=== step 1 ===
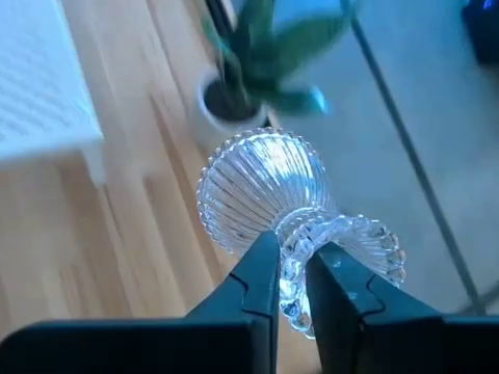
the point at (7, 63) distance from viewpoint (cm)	28.1
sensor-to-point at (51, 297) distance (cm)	38.2
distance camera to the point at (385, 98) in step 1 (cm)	188.0
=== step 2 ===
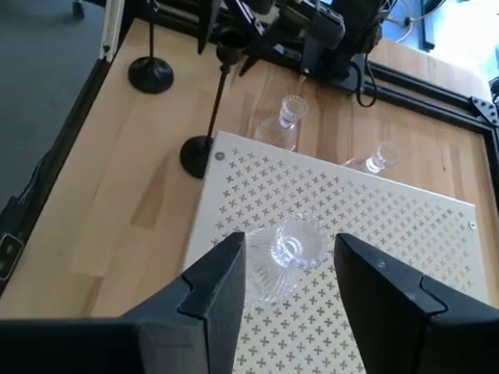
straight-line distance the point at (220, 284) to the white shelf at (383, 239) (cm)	31.3
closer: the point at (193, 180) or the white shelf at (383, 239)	white shelf at (383, 239)
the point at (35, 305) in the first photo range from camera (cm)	37.5
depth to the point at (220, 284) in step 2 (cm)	6.9
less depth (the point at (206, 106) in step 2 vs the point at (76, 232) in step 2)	point at (76, 232) in step 2
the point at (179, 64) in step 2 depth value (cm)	56.4
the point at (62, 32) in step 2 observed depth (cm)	152.8
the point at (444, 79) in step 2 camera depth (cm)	72.8
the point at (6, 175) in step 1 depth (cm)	39.7
